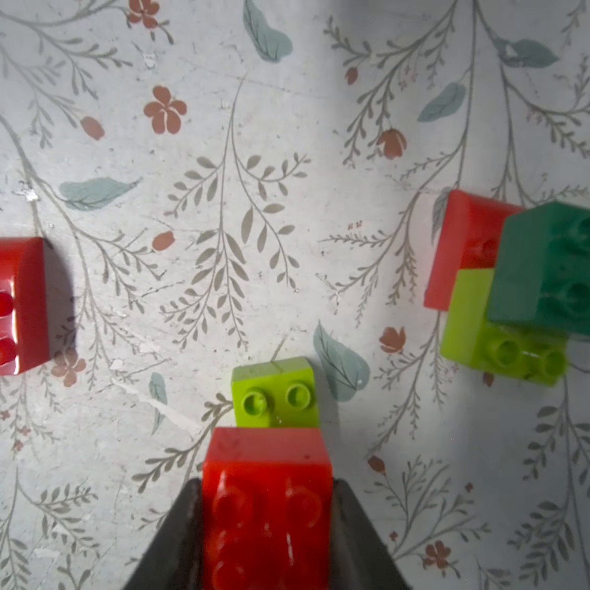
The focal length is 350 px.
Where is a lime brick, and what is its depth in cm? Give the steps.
Position in the image: (274, 395)
Opposite edges: (233, 401), (315, 391)
Span in pixels = √((315 - 233)² + (401 - 391)²) = 83 px
True span ≈ 3.0 cm
Depth = focal length · true span / span in pixels = 350 · 3.0 / 83 = 12.7 cm
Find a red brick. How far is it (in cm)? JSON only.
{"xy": [267, 529], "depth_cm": 8.6}
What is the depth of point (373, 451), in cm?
15.3
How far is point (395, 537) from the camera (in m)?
0.16
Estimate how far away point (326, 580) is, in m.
0.09
